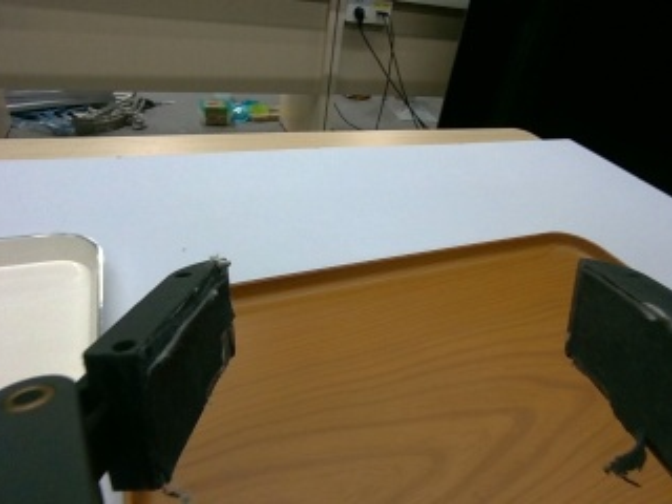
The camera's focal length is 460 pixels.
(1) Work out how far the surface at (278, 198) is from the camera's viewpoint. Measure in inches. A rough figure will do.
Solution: approx. 17in
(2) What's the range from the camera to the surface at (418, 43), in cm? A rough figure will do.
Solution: approx. 167cm
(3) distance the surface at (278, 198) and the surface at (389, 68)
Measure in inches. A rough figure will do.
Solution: approx. 56in
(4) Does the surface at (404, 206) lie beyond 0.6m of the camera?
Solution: no
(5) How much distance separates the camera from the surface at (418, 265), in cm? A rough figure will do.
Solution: approx. 37cm
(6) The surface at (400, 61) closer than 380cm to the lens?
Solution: yes
